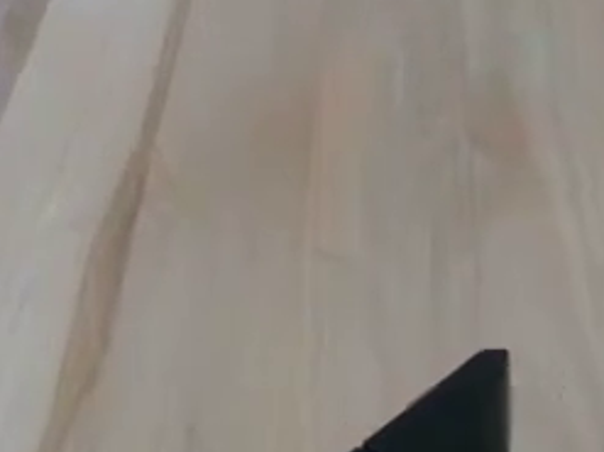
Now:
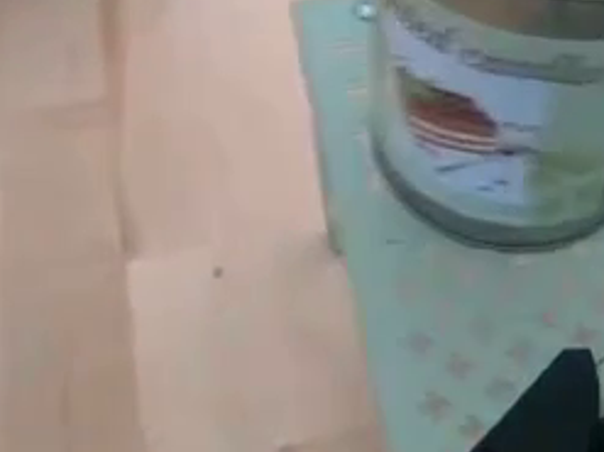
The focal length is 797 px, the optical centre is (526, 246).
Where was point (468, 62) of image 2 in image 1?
out of view
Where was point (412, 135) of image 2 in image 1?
out of view
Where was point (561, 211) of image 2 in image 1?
out of view
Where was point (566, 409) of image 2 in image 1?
on the gripper
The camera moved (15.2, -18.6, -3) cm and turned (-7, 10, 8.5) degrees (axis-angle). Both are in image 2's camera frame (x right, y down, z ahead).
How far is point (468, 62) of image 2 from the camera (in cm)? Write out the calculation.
In image 1: out of view, so can't triangulate
Depth by eye: about 14.6 cm
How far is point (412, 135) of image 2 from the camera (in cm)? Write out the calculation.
In image 1: out of view, so can't triangulate
Depth by eye: about 17.7 cm
